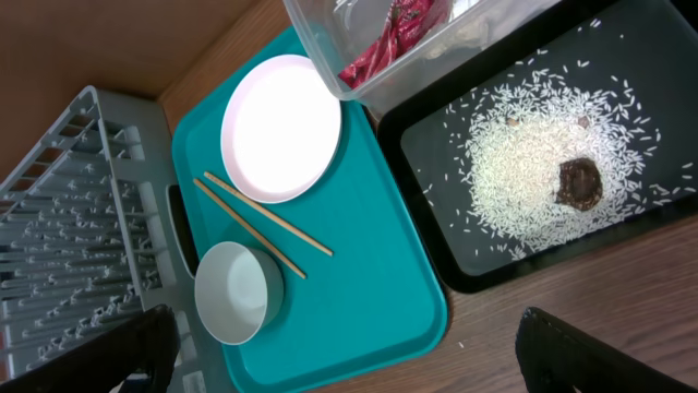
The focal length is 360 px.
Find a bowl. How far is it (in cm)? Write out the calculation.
Pixel: (238, 284)
Opposite edges: (239, 245), (239, 344)
Span in the image = 344 - 245 = 99 px
Real span: about 11.8 cm
Depth = focal length * real span / span in the image = 360 * 11.8 / 99 = 42.9 cm
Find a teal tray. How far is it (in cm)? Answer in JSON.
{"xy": [360, 321], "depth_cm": 38.9}
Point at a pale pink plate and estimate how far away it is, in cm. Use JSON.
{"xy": [281, 118], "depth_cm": 45.6}
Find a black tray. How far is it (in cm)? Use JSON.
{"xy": [650, 56], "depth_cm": 28.6}
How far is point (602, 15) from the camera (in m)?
0.303
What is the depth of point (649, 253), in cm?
27.7
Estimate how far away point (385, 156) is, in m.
0.376
